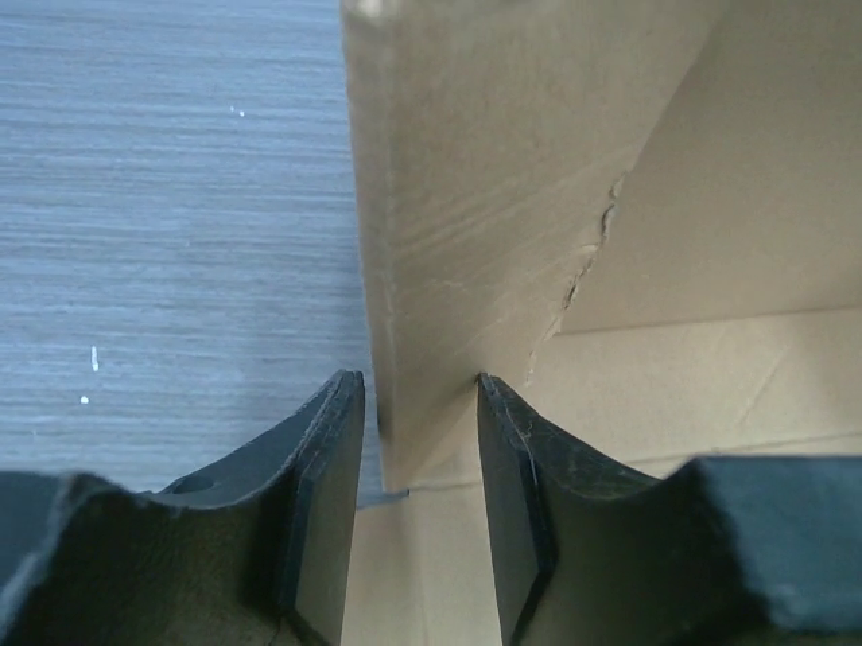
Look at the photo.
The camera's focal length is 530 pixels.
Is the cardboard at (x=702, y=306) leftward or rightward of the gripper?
right
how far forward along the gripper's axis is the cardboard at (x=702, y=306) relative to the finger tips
around 2.7in
